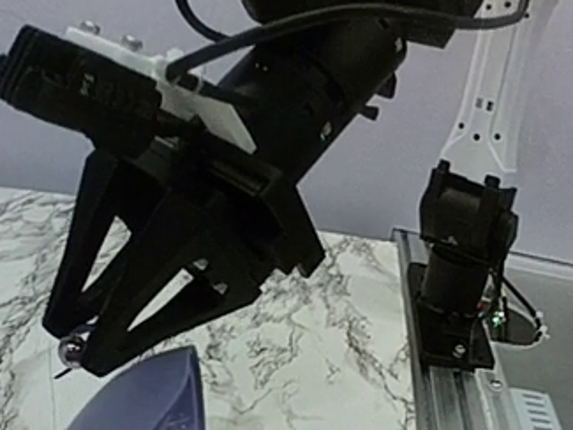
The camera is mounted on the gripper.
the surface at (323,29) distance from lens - 24.7 centimetres
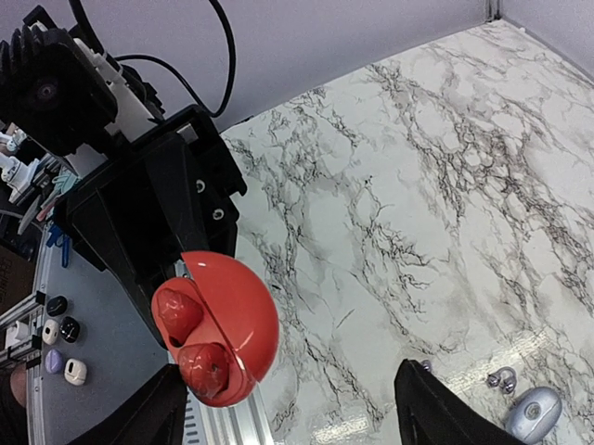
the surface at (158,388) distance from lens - 7.5 centimetres
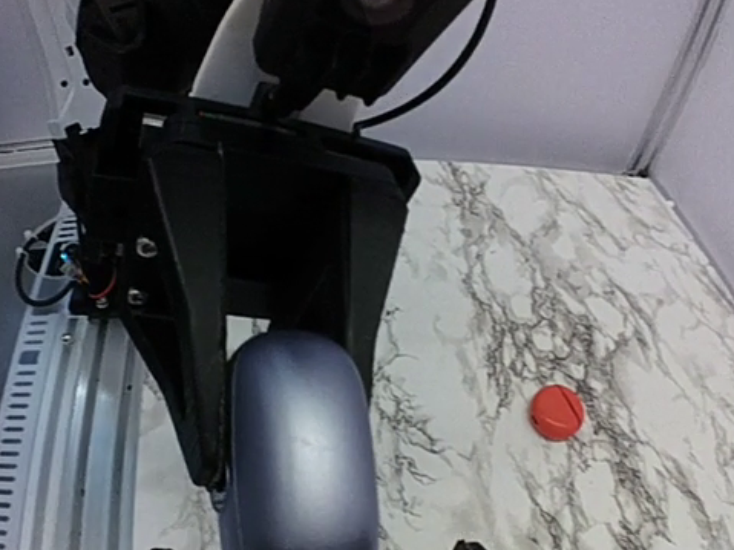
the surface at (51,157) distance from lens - 58.4 centimetres
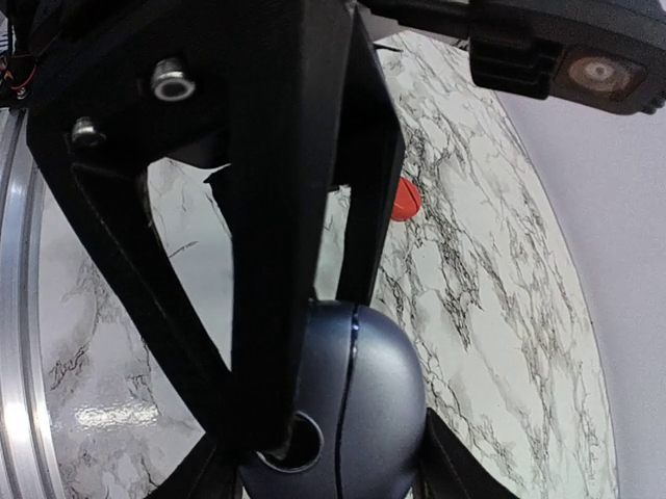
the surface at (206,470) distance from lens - 6.2 centimetres
